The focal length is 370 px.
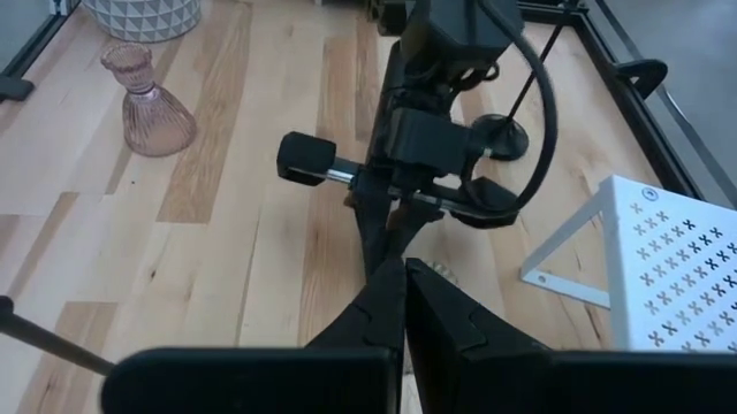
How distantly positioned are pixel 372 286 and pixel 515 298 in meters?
0.289

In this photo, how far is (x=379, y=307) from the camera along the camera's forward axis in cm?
7.2

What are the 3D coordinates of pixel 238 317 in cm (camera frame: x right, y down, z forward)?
(-10.2, 8.6, 29.4)

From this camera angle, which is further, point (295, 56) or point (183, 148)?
point (295, 56)

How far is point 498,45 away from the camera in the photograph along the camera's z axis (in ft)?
0.726

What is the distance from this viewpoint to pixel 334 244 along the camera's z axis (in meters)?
0.341

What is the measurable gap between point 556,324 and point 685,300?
0.141 m

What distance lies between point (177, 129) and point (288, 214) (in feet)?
0.468

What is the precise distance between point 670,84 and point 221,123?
260.9cm

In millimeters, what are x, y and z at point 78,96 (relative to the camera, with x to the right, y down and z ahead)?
(-313, -123, 402)

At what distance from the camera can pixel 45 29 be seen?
452 mm

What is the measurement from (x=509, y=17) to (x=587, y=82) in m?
0.390

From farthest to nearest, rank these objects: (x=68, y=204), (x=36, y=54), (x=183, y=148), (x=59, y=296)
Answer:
(x=36, y=54) > (x=183, y=148) > (x=68, y=204) > (x=59, y=296)

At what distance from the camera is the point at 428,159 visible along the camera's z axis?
0.247 meters

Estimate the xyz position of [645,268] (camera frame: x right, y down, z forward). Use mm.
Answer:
(149, 32, 201)

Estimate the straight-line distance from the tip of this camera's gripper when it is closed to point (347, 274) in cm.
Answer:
22.2

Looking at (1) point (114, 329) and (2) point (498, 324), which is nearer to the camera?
(2) point (498, 324)

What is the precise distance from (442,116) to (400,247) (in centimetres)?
9.7

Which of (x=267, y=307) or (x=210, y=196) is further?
(x=210, y=196)

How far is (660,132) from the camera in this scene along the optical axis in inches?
18.10

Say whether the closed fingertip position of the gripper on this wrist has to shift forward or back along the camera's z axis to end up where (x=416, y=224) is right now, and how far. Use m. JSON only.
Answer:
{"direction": "forward", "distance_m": 0.161}

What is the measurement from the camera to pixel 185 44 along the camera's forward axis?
1.548 feet

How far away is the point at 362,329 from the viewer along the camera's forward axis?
0.209 ft

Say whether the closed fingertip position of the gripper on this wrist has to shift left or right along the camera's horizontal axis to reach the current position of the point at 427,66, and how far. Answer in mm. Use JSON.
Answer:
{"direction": "right", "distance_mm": 28}

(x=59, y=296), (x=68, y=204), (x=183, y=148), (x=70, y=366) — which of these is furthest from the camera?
(x=183, y=148)

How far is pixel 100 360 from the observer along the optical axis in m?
0.157

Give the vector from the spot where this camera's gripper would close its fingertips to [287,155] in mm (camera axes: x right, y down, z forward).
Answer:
(-68, -56, 156)
